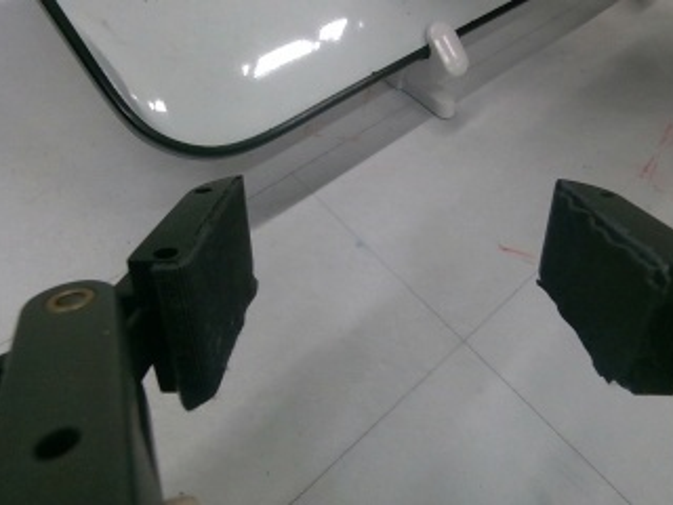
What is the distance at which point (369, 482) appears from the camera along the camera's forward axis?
0.12 m

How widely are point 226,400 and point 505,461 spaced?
0.274 feet

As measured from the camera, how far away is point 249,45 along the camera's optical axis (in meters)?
0.15

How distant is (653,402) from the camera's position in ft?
0.44

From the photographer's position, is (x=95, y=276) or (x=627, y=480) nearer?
(x=627, y=480)

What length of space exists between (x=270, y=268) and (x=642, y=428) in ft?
0.42

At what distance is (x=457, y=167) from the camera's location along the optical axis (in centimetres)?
18.8

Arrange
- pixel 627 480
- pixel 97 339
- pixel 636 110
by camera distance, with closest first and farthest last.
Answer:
pixel 97 339, pixel 627 480, pixel 636 110

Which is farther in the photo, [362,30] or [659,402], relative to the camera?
[362,30]

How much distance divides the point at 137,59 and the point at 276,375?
4.04 inches

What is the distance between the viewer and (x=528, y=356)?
144 millimetres

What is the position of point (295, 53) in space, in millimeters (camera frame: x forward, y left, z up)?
(158, 14, 68)

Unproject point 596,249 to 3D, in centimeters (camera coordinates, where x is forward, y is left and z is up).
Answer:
(8.6, -5.1, 0.1)

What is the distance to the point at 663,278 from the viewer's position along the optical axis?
2.80 inches

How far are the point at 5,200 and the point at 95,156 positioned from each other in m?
0.04

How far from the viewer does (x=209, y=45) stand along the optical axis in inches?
5.76

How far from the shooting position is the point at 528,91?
0.702 feet

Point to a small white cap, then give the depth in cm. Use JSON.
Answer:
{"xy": [449, 49], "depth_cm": 17.7}
